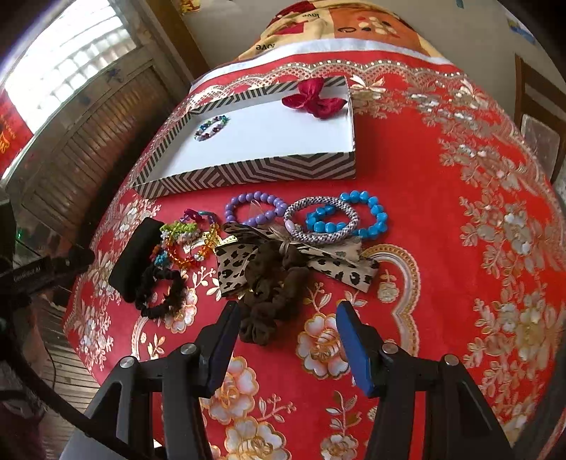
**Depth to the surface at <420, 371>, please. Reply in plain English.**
I'd say 6.2 cm.

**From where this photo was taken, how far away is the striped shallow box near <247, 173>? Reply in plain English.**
22.4 cm or so.

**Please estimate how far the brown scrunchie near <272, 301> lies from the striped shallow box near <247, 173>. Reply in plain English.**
I'd say 14.2 cm.

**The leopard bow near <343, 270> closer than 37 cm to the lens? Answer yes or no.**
Yes

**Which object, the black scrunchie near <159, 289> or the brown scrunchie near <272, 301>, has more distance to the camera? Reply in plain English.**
The more distant is the black scrunchie.

